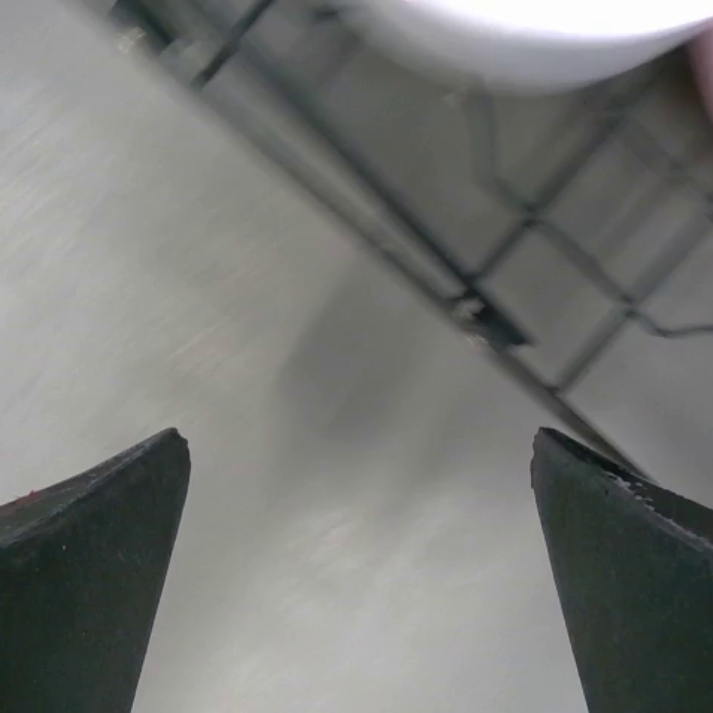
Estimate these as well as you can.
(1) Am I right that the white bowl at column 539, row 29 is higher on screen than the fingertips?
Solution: Yes
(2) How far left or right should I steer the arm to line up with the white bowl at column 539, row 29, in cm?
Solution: Right by 3.9 centimeters
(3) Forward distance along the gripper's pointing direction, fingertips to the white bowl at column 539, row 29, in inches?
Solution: Roughly 2.1 inches
